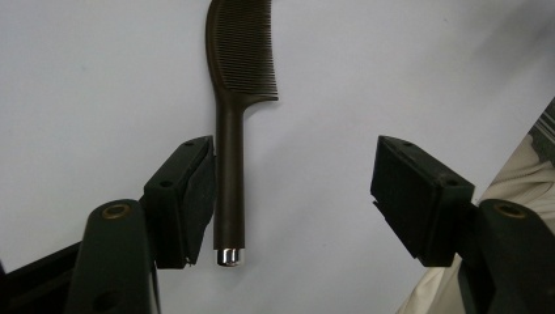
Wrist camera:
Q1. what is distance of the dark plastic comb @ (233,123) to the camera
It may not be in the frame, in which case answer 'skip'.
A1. 0.189 m

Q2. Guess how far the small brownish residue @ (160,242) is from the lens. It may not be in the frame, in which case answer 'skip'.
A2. skip

